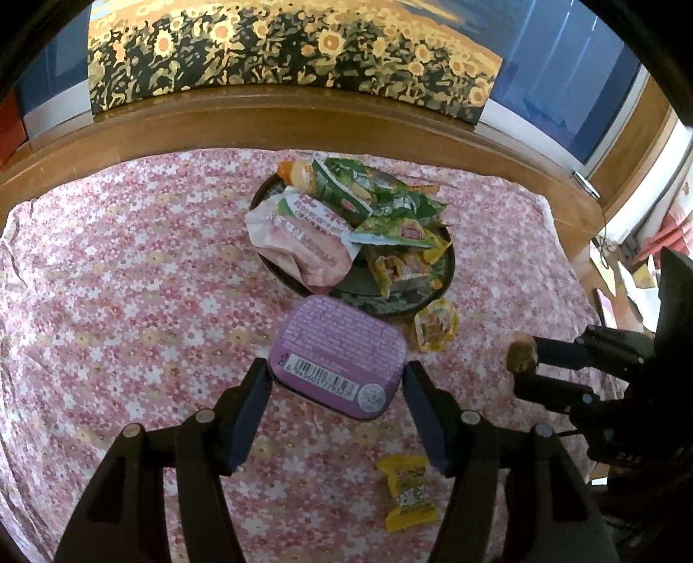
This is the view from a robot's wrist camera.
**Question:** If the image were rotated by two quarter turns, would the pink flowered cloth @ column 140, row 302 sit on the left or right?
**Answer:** right

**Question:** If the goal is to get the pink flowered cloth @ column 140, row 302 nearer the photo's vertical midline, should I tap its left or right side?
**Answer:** left

